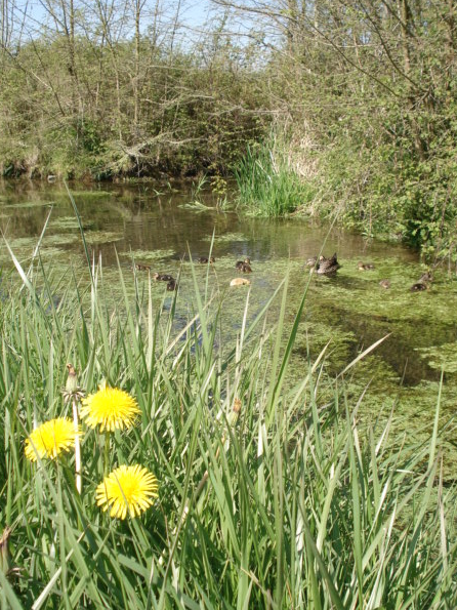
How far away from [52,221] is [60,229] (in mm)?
604

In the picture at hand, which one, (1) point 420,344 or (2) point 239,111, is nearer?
(1) point 420,344

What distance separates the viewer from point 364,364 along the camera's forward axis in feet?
10.9

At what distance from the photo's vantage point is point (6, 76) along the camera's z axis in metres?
13.1

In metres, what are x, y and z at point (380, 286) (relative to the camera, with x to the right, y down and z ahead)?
(1.09, -0.13, 4.60)

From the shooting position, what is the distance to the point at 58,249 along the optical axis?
616 centimetres

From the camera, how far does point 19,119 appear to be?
12398 mm

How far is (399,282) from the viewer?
468 centimetres

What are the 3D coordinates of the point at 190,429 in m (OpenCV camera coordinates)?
(-0.09, 0.28, 1.47)

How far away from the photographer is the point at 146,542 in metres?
0.94

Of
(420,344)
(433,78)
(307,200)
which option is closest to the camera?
(420,344)

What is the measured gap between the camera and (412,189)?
4.74 m

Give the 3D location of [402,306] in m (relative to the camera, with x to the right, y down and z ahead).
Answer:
(1.13, 0.01, 4.16)

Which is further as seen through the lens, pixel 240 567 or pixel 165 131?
pixel 165 131

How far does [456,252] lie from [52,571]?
4.22 meters

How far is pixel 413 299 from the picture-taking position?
4.27 metres

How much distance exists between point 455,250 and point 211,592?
4.03m

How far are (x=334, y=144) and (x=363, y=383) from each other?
11.1 feet

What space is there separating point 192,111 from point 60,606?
11517mm

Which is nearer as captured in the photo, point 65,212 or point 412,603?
point 412,603

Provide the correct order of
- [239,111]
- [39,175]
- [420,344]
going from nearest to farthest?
[420,344] < [239,111] < [39,175]

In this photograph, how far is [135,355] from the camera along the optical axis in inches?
63.1

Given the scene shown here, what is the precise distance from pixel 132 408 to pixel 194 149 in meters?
10.8
